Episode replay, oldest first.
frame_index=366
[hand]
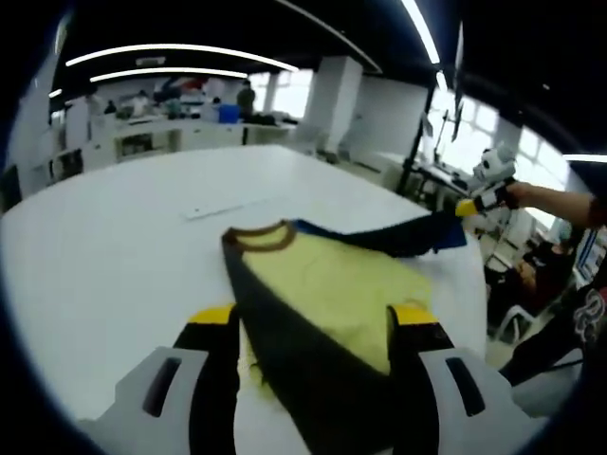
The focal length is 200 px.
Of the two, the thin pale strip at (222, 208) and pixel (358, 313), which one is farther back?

Looks like the thin pale strip at (222, 208).

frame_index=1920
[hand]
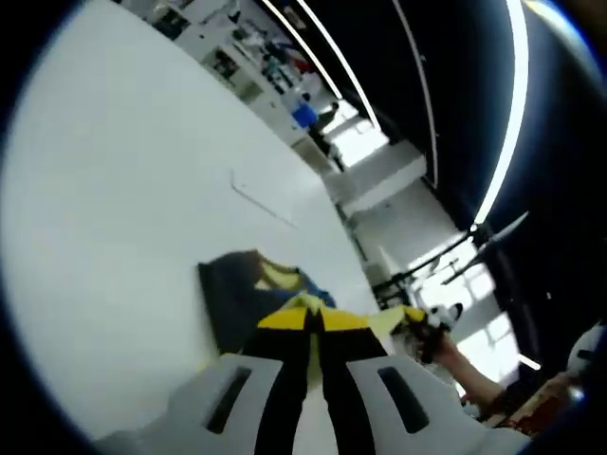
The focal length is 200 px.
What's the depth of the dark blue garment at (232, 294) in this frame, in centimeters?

Maybe 22.5 cm.

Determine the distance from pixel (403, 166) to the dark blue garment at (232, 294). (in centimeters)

Best guess: 461.1 cm.

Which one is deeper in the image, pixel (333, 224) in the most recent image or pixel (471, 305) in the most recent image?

My answer is pixel (471, 305) in the most recent image.

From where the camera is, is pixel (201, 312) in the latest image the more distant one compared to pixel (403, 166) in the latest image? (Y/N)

N

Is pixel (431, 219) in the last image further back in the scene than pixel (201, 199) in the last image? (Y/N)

Y

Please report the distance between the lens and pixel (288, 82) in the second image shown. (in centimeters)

Maybe 464.7 cm.

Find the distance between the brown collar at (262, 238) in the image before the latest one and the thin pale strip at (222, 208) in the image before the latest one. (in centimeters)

I'd say 13.4 cm.

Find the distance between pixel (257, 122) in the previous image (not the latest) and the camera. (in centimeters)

The camera is 243.7 cm from pixel (257, 122) in the previous image (not the latest).

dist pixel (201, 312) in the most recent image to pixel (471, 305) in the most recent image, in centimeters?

It's about 507.8 cm.

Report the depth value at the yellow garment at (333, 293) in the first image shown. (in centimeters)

The depth is 26.4 cm.

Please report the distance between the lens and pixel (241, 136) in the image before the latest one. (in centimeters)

I'd say 221.7 cm.

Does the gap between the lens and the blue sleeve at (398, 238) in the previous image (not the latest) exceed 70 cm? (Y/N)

N

